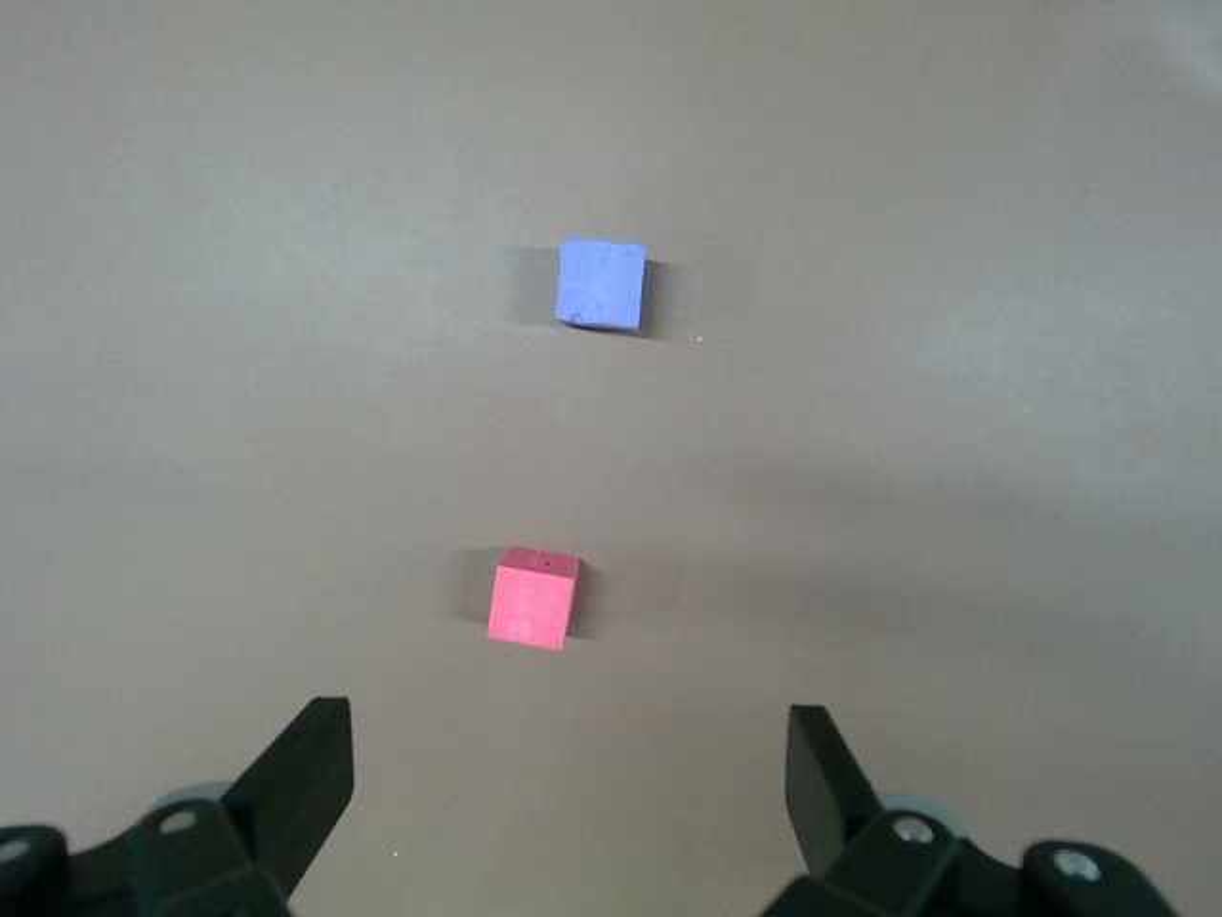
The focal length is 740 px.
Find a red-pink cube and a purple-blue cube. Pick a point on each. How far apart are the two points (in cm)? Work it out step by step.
Red-pink cube: at (531, 600), depth ≈ 57.0 cm
Purple-blue cube: at (602, 285), depth ≈ 53.6 cm
Offset across the image ≈ 24.1 cm
Depth offset = 57.0 - 53.6 = 3.4 cm
Total distance = √(offset across the image² + depth offset²) = √(24.1² + 3.4²) = 24.3 cm
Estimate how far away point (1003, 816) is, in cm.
64.6
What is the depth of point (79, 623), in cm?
64.1
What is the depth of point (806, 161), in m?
0.58
